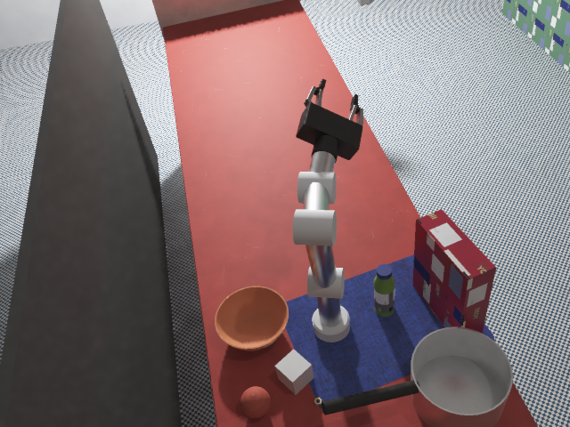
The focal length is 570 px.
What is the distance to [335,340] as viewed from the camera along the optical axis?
116.0 centimetres

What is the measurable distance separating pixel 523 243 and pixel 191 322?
48.66 inches

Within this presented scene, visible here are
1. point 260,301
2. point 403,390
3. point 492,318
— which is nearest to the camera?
point 403,390

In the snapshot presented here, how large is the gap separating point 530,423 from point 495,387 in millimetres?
82

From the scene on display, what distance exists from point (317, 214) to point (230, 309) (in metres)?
0.41

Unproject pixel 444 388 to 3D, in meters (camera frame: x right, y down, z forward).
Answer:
(0.299, 0.327, 1.065)

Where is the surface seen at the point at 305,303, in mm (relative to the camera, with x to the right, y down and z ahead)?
(46, 198, 1245)

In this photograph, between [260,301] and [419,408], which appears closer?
[419,408]

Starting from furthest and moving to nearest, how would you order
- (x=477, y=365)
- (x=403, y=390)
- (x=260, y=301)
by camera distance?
(x=260, y=301), (x=477, y=365), (x=403, y=390)

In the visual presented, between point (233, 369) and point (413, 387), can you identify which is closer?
point (413, 387)

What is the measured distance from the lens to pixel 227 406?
1.10 meters

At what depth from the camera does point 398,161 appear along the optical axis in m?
2.48

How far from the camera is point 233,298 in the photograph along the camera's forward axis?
4.029 feet

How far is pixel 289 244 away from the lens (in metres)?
1.38

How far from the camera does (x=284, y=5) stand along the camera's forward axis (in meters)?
2.27

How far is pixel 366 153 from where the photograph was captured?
1574mm

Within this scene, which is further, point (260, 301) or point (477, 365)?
point (260, 301)

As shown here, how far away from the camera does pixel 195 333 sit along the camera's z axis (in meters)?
1.99

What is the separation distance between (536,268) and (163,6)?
66.93 inches

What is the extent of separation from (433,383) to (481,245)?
1.13 meters

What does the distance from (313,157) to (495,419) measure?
56.2 centimetres

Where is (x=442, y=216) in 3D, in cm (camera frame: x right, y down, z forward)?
(30.1, 0.6, 109.2)

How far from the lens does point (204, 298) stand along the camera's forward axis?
50.86 inches
